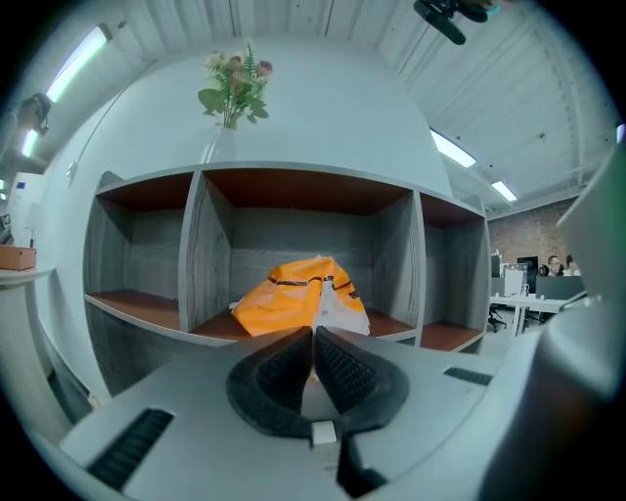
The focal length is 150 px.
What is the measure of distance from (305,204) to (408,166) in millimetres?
352

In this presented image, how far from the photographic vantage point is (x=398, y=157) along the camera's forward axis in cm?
35.9

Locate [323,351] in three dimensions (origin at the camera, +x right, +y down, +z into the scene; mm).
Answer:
(7, 70, 92)

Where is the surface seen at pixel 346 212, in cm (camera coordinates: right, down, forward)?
(6.9, -8.0, 29.8)

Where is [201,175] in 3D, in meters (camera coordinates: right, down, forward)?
(-0.144, -0.098, 0.152)

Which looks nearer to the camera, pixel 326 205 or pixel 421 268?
pixel 421 268

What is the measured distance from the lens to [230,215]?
0.25m

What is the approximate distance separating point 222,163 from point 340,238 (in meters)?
0.24

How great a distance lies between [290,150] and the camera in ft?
1.01

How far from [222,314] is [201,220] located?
0.15 meters

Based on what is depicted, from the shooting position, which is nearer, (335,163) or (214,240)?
(214,240)

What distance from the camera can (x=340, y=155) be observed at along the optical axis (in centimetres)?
32.7

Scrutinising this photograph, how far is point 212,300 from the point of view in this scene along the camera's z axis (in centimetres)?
19.8

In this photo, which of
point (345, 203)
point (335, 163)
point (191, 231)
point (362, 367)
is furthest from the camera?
point (335, 163)

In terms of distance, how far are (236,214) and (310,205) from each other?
0.491 feet

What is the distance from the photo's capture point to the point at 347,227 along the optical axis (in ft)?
0.99

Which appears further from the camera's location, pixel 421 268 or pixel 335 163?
pixel 335 163

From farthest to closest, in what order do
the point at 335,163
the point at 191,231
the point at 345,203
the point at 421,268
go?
the point at 335,163, the point at 345,203, the point at 421,268, the point at 191,231

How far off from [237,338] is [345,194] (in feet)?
0.82

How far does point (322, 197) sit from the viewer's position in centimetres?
23.7

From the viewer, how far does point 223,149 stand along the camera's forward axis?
210mm

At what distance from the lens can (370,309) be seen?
0.28 meters

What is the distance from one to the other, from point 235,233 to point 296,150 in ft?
0.79
